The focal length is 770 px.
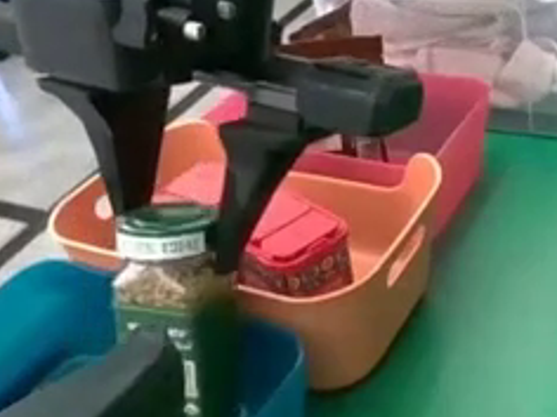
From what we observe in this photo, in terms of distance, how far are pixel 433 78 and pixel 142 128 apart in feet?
1.022

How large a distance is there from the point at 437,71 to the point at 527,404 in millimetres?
331

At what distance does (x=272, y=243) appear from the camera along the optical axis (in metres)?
0.402

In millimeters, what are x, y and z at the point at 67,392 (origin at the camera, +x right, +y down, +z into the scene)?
(-22, 20, 83)

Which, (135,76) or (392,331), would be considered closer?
(135,76)

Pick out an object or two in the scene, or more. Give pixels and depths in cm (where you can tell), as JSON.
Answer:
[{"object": "green-capped spice jar", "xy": [171, 319]}, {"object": "blue bin", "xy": [3, 342], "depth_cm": 44.5}, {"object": "red packet", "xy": [291, 248], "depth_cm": 39.5}, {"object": "orange bin", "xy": [345, 305], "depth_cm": 37.1}]

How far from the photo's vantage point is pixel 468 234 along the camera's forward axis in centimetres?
53.1

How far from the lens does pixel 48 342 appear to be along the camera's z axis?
0.468 metres

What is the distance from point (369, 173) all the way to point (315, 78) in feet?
0.724

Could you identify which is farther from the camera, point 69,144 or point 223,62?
point 69,144

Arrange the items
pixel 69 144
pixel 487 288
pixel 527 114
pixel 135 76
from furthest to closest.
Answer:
pixel 69 144, pixel 527 114, pixel 487 288, pixel 135 76

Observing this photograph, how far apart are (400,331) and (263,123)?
0.709ft

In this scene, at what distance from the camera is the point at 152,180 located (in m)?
0.343

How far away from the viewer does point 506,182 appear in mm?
580

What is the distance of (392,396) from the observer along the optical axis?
0.414m

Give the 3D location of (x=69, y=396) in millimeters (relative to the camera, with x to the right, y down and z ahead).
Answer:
(-22, 20, 82)

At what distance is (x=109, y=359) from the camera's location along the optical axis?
9.2cm

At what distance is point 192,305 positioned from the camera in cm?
32.1
